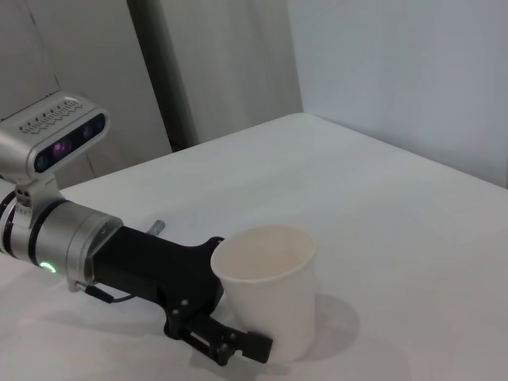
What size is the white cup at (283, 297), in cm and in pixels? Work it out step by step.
Physical size ≈ 9.6 cm
Endpoints: (250, 229), (308, 346)
Apparent size = sqrt((308 - 250)^2 + (346 - 229)^2) = 131 px
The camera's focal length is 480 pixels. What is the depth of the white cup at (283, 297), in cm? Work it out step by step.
Distance = focal length * physical size / apparent size = 480 * 9.6 / 131 = 35.2 cm
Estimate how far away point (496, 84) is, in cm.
47.4
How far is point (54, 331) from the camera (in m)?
0.431
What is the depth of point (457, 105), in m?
0.530
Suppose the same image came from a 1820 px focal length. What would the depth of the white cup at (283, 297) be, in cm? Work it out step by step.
Distance = focal length * physical size / apparent size = 1820 * 9.6 / 131 = 133.4 cm
